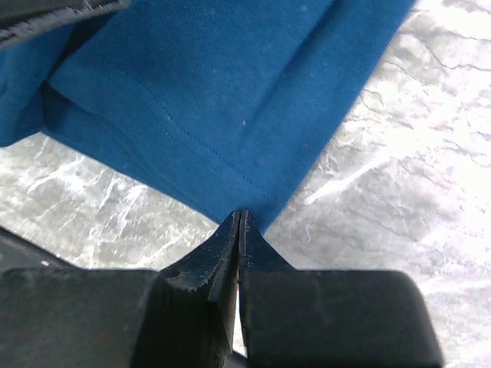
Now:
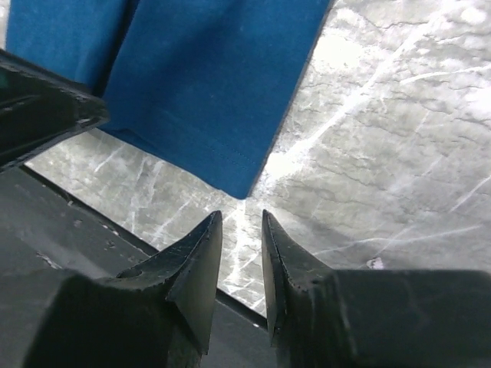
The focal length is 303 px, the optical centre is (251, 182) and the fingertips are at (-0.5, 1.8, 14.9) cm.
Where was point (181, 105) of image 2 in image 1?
[193, 118]
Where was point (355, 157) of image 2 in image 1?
[392, 205]
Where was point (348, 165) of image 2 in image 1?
[383, 213]
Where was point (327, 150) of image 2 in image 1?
[363, 195]
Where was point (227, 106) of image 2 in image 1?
[257, 130]
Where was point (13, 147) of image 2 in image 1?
out of view
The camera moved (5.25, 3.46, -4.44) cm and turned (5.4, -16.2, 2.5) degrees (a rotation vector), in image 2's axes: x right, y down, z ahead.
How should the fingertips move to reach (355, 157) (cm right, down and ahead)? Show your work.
In image 1: (392, 205)
Lens distortion: small
Corrected for the turn = (392, 205) rotated by (-5.4, 16.2, -2.5) degrees = (521, 232)
Shift in x = 521 - 355 = 166 px
Pixels from centre = 521 - 251 = 270 px
Depth = (focal length × move right - pixels from centre × move ahead) / shift = (303 × 5.25 - 270 × (-4.44)) / 166 = (1590.75 - (-1198.8)) / 166 = 2789.55 / 166 = 16.8 cm
Right of the camera = (x - centre x) × depth / focal length = (355 - 251) × 16.8 / 303 = 5.8 cm
Down from the camera = (y - centre y) × depth / focal length = (157 - 182) × 16.8 / 303 = -1.4 cm
Offset = (right, down, depth) - fingertips = (5.8, -1.4, 16.8) - (-0.5, 1.8, 14.9) = (6.3, -3.2, 1.9) cm
Between the fingers? no
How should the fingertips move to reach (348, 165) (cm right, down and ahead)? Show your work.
In image 1: (383, 213)
Lens distortion: small
Corrected for the turn = (383, 213) rotated by (-5.4, 16.2, -2.5) degrees = (509, 242)
Shift in x = 509 - 348 = 161 px
Pixels from centre = 509 - 251 = 258 px
Depth = (focal length × move right - pixels from centre × move ahead) / shift = (303 × 5.25 - 258 × (-4.44)) / 161 = (1590.75 - (-1145.52)) / 161 = 2736.27 / 161 = 17.0 cm
Right of the camera = (x - centre x) × depth / focal length = (348 - 251) × 17.0 / 303 = 5.4 cm
Down from the camera = (y - centre y) × depth / focal length = (165 - 182) × 17.0 / 303 = -1.0 cm
Offset = (right, down, depth) - fingertips = (5.4, -1.0, 17.0) - (-0.5, 1.8, 14.9) = (5.9, -2.8, 2.1) cm
Between the fingers? no
